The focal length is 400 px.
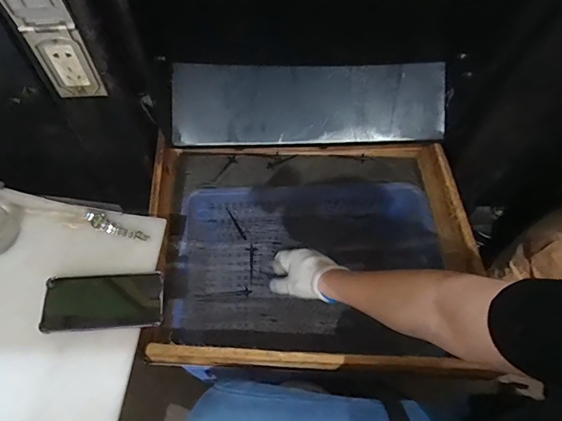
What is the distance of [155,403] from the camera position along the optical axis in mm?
813

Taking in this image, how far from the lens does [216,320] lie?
68.3 centimetres

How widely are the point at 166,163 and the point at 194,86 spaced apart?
0.156 metres

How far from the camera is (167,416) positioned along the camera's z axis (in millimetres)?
811

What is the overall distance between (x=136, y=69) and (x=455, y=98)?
51.8 centimetres

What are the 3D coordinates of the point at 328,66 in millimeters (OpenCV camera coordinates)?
(83, -258, 729)

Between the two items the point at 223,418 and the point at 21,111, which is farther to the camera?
the point at 21,111

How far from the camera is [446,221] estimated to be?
732 millimetres

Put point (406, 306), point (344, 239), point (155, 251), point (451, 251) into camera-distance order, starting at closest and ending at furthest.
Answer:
1. point (406, 306)
2. point (155, 251)
3. point (451, 251)
4. point (344, 239)

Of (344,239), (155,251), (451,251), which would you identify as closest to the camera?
(155,251)

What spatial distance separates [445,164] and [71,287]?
640mm

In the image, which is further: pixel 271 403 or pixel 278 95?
pixel 278 95

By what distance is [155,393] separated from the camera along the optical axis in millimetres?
818

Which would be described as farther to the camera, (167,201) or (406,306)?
(167,201)

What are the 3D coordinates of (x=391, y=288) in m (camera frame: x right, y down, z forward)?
(0.129, 0.092, 0.483)

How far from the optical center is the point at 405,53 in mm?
685

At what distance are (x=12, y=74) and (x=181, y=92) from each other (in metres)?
0.252

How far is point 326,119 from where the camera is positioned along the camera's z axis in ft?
2.434

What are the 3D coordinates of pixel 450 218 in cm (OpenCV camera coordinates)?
(29.2, 1.5, 72.4)

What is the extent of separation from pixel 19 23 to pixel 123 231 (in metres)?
0.290

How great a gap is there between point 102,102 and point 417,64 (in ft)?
1.729

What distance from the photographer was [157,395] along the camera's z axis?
2.686ft

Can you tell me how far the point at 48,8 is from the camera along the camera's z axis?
44.6 cm
